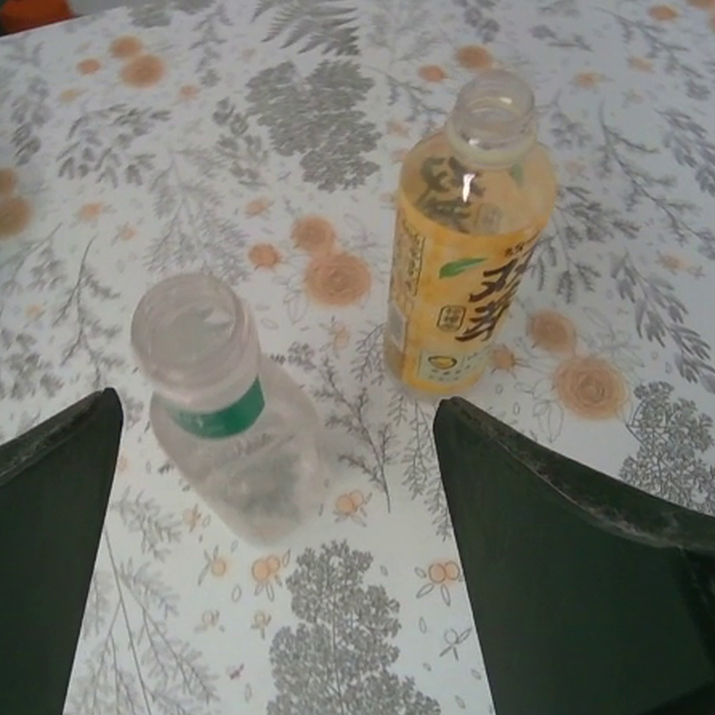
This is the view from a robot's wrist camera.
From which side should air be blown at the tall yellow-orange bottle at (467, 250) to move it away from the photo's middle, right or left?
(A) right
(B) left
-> B
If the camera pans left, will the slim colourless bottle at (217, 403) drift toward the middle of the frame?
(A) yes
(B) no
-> A
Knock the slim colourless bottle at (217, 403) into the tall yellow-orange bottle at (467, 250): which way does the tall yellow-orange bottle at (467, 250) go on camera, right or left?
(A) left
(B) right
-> B
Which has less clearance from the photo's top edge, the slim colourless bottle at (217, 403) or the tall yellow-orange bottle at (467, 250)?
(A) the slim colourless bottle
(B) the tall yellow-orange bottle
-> B
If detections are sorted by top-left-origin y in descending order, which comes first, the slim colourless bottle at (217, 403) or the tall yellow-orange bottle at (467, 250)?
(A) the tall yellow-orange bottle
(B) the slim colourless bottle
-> B
